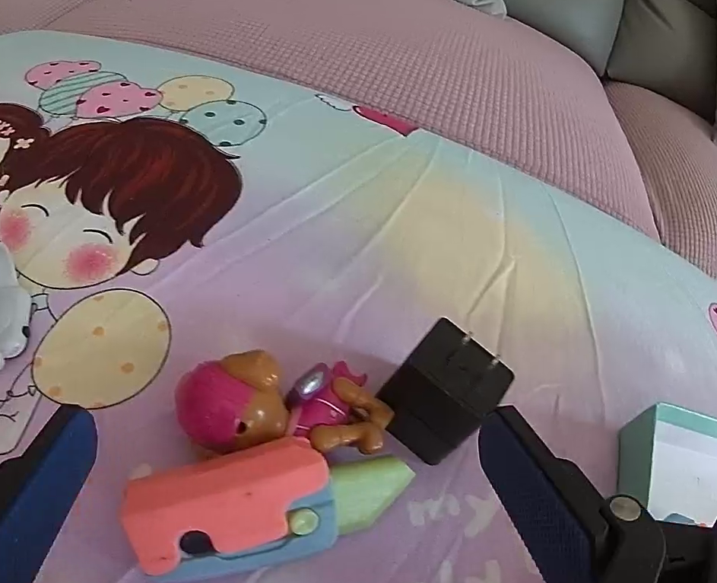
How much distance separates the camera from the point at (332,256)? Reply in plain English.
=> From where the picture was taken, the point at (332,256) is about 24.2cm away.
Distance of the point at (507,145) from the lens? Reply in plain English.
=> The distance between the lens and the point at (507,145) is 38.4cm.
Find the real distance, not the image one, between the point at (515,101) and the point at (387,418). Reply in plain English.
=> From the point at (515,101) to the point at (387,418) it is 39.1cm.
Quick one: depth of the point at (387,418)? Reply in plain English.
=> Measured from the camera, the point at (387,418) is 17.6cm away.
